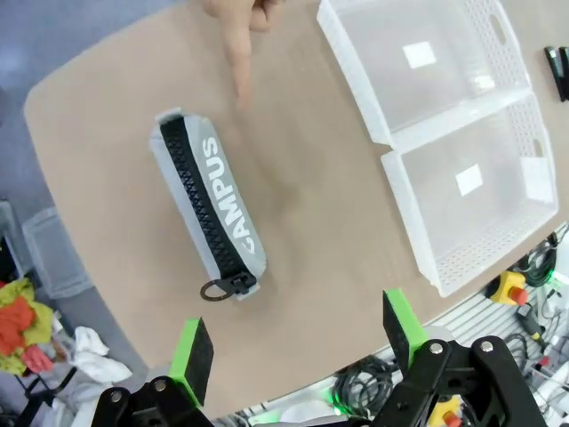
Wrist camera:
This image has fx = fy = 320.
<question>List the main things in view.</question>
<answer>Grey zippered case, open plastic container, pointing hand, gripper fingers, cables, colourful cloths</answer>
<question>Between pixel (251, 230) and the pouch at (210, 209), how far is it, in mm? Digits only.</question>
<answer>74</answer>
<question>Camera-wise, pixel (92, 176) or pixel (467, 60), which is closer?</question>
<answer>pixel (92, 176)</answer>
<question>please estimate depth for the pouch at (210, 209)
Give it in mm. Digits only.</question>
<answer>313</answer>
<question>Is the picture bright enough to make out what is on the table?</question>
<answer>Yes, the scene is brightly and evenly lit, so the things on the table are easy to make out.</answer>
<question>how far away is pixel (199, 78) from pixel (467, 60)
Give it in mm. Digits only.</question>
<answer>442</answer>
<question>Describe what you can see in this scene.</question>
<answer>A grey zippered case with white lettering lies on a tan table next to an open, translucent white plastic container, and a hand points down from the top edge. The gripper's black and green fingers reach in from the bottom. Around the table there are cables, yellow and red buttons, and a pile of colourful cloth on the left.</answer>
